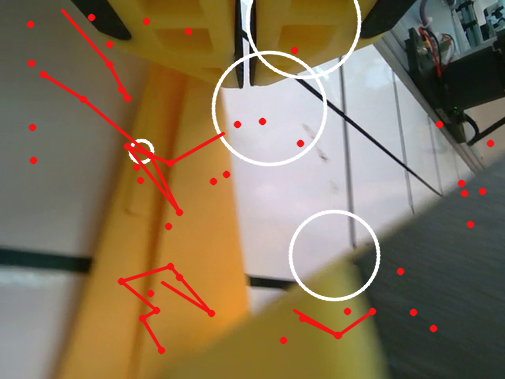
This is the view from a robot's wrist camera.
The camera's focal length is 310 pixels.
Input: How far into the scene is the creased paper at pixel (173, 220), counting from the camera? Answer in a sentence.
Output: The creased paper at pixel (173, 220) lies at roughly 84 mm from the camera.
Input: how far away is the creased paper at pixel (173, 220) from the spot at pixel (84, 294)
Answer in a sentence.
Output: The actual distance between the spot at pixel (84, 294) and the creased paper at pixel (173, 220) is close to 27 mm.
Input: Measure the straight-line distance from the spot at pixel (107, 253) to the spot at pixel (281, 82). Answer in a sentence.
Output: As the crow flies, the spot at pixel (107, 253) to the spot at pixel (281, 82) is 110 mm.
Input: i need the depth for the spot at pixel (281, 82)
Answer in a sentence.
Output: The camera sees the spot at pixel (281, 82) at a depth of 147 mm.
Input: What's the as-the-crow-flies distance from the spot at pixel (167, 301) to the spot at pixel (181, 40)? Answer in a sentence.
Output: A string stretched from the spot at pixel (167, 301) to the spot at pixel (181, 40) would measure 63 mm.
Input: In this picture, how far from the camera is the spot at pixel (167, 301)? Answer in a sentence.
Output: By my estimate, the spot at pixel (167, 301) is 78 mm from the camera.
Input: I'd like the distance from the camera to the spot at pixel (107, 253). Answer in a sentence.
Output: The spot at pixel (107, 253) is at a depth of 72 mm.
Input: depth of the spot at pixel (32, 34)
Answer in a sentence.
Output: Measured from the camera, the spot at pixel (32, 34) is 73 mm away.
